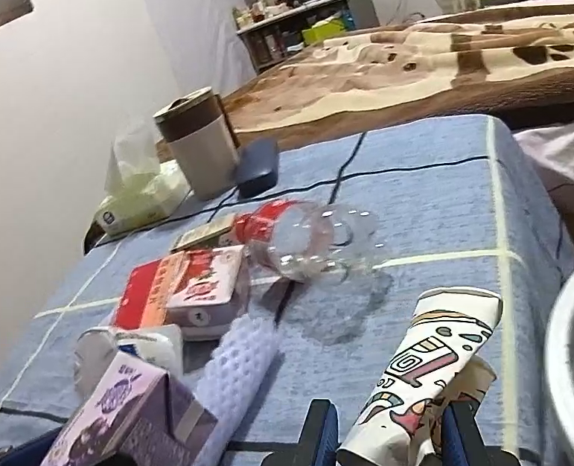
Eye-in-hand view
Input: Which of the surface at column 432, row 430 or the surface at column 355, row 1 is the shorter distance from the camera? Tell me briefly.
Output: The surface at column 432, row 430 is in front.
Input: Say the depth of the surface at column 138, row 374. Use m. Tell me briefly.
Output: Approximately 0.178 metres.
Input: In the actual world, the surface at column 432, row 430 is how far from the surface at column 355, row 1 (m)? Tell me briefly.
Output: I get 2.703 metres.
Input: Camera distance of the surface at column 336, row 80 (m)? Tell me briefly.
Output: 1.142 metres.
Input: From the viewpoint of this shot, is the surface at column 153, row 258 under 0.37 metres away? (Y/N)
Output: N
